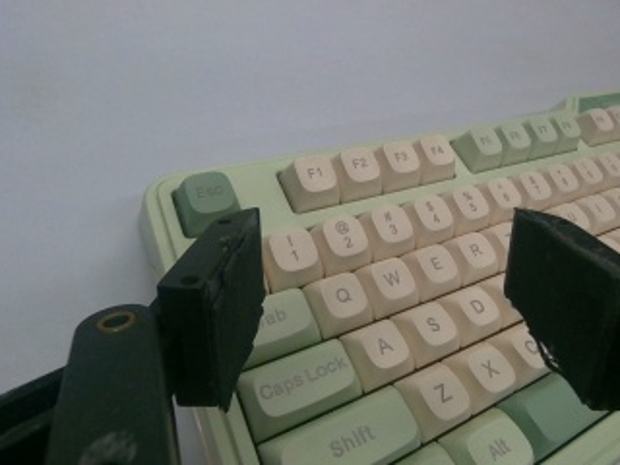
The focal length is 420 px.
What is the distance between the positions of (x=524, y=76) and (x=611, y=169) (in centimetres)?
14.8

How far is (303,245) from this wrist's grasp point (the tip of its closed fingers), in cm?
3.2

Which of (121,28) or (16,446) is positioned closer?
(16,446)

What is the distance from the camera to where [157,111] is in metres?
0.215

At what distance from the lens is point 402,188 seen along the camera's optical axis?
0.168 metres

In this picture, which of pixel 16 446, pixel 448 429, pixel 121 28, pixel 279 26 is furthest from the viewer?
pixel 279 26

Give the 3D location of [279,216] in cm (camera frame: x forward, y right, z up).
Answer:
(14.9, -1.0, 0.6)

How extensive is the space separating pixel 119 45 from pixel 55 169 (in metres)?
0.098

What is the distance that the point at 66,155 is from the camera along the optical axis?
0.617 ft

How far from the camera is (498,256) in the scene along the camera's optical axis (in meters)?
0.154

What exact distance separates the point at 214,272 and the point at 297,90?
194 millimetres

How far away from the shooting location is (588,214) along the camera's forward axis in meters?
0.174

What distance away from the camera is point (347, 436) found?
10.7 centimetres

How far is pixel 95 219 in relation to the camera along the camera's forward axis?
171mm

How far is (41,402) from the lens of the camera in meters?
0.065

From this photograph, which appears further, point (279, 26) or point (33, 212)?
point (279, 26)

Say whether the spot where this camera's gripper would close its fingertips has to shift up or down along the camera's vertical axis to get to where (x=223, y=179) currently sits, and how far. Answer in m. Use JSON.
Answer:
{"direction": "up", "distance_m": 0.019}

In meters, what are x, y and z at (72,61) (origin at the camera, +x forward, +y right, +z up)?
(0.226, -0.122, 0.089)

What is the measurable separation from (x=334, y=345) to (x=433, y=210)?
66 millimetres

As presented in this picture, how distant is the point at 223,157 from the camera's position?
0.203 m

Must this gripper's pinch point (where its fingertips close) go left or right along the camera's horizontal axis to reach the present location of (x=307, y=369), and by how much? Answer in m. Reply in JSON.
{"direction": "left", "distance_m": 0.019}

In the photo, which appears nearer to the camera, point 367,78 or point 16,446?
point 16,446

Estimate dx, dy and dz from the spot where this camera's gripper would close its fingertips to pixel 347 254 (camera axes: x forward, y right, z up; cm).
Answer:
(2.7, -0.6, -0.5)

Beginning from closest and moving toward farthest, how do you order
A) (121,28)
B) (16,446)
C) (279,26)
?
(16,446)
(121,28)
(279,26)

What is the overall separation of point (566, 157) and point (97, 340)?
0.714 feet

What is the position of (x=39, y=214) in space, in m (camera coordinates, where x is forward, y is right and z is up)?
(0.169, -0.103, 0.007)
